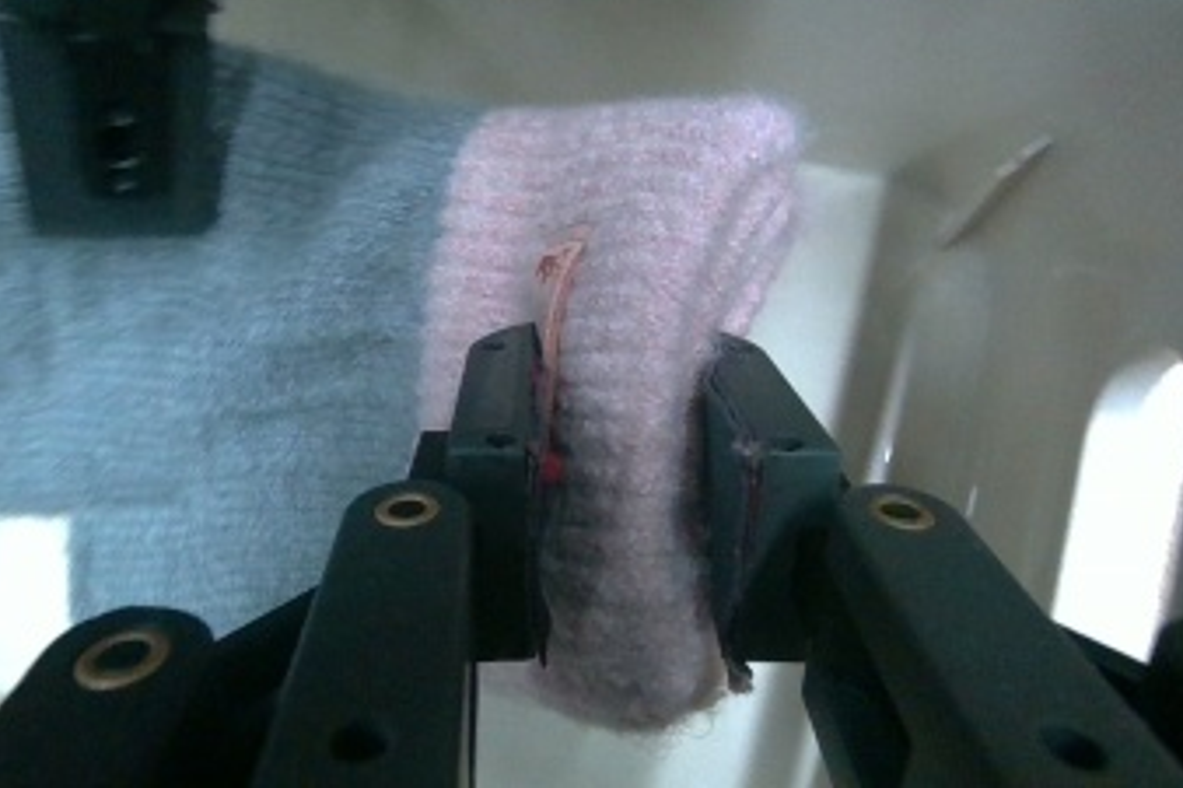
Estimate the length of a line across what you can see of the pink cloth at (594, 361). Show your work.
Real size ≈ 8.2 cm
Edges: (544, 698), (632, 106)
Apparent size = sqrt((632 - 544)^2 + (698 - 106)^2) = 599 px
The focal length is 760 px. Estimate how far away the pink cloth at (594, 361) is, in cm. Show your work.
Depth = focal length * real size / apparent size = 760 * 8.2 / 599 = 10.4 cm
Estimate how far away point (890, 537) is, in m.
0.067
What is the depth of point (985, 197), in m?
0.145
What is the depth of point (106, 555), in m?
0.131
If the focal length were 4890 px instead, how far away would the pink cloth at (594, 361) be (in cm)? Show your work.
Depth = focal length * real size / apparent size = 4890 * 8.2 / 599 = 66.9 cm
